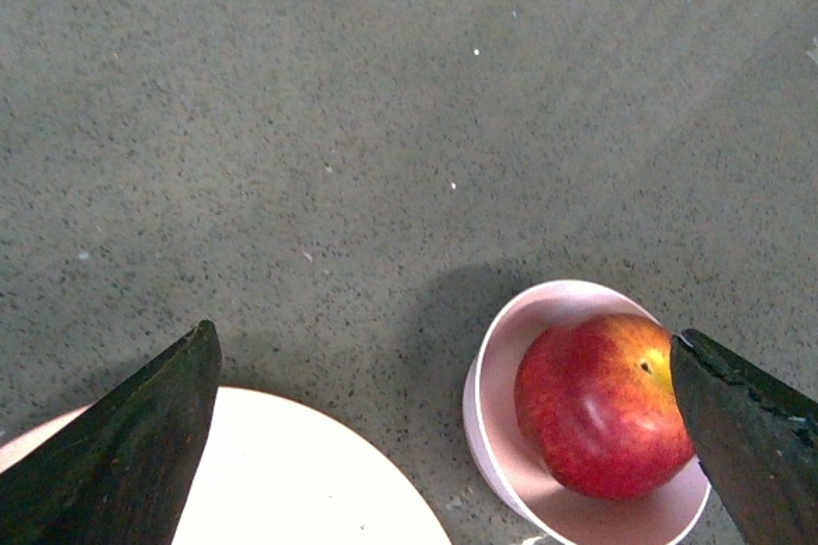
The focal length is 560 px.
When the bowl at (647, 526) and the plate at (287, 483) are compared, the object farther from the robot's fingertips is the bowl.
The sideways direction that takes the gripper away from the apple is left.
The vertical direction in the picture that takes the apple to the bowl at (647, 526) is down.
